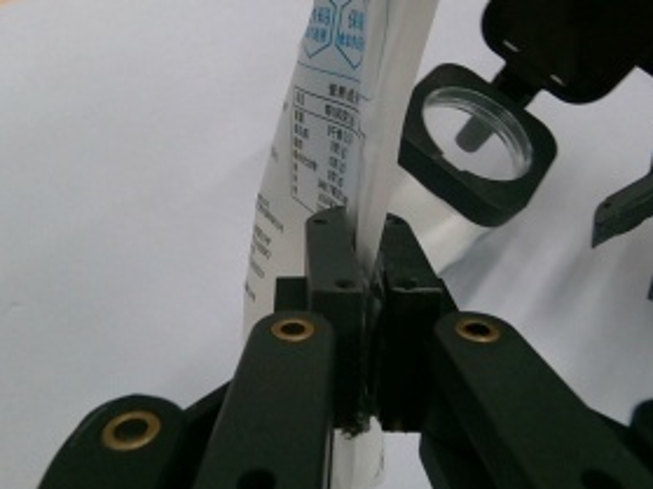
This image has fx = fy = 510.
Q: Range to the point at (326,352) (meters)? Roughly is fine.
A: 0.07
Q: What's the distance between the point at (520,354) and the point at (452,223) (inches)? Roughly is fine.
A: 7
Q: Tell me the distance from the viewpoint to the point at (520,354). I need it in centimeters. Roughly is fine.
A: 7
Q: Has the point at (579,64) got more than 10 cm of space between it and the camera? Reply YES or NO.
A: YES
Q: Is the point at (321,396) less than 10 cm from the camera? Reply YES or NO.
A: YES
